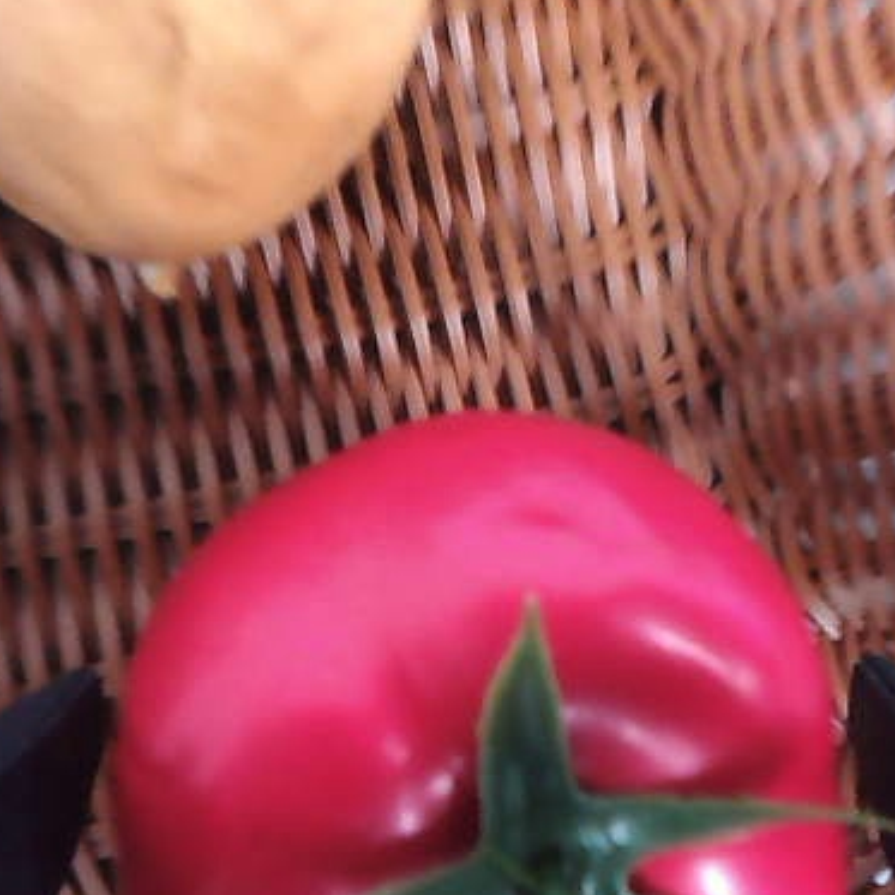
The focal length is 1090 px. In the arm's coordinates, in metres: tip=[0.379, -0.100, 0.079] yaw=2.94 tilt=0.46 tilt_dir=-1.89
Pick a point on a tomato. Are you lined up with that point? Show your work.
Tomato: at (466, 721)
Spot straight below the gripper: (490, 692)
Gap right in the image ≈ -0.004 m
Gap up in the image ≈ 0.002 m
Image right, in the arm's axes = (cos(yaw), sin(yaw)) = (cos(2.94), sin(2.94)) = (-0.980, 0.200)
Image up, in the arm's axes = (-sin(yaw), cos(yaw)) = (-0.200, -0.980)
Move = gap right × image right + gap up × image up = -0.004 × (-0.980, 0.200) + 0.002 × (-0.200, -0.980) = (0.004, -0.003) m
Target = tip + move = (0.379, -0.100) + (0.004, -0.003) = (0.383, -0.103) m
Length of the move = √(0.004² + (-0.003)²) = 0.005 m
Lined up (within 0.02 m)? 0.005 < 0.02, so yes
